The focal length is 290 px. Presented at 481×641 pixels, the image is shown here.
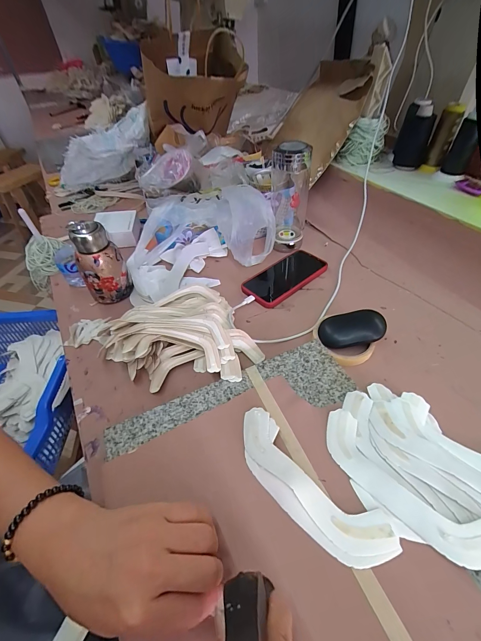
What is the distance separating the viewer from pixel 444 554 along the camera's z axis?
9.13 inches

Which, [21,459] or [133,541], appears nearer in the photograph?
[133,541]

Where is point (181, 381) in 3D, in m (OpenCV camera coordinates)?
(-0.082, 0.085, 0.402)

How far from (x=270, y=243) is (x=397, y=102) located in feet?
1.700

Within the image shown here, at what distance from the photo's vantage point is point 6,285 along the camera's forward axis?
1.710 meters

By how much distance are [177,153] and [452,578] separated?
77.1cm

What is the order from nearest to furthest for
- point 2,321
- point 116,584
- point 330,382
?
point 116,584
point 330,382
point 2,321

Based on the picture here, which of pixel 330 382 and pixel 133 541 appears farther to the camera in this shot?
pixel 330 382

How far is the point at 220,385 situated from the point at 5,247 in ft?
8.487

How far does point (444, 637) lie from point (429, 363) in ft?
0.925

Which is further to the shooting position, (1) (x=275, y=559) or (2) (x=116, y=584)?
(1) (x=275, y=559)

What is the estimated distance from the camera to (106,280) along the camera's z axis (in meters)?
0.479

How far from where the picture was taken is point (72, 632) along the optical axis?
0.230 metres

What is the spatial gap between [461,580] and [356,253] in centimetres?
49.2

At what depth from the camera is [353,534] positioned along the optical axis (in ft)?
0.816

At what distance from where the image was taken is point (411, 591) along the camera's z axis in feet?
0.745

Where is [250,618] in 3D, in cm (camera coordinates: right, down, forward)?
(0.5, 14.7, 14.1)

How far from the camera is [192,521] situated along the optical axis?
22.4 cm

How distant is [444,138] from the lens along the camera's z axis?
56.9 centimetres

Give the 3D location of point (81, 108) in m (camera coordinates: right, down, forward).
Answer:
(-0.937, -1.253, 1.695)

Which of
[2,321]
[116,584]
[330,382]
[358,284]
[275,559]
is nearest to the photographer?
[116,584]

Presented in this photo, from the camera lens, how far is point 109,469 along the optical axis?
30.3cm

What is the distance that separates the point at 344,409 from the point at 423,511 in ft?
0.354
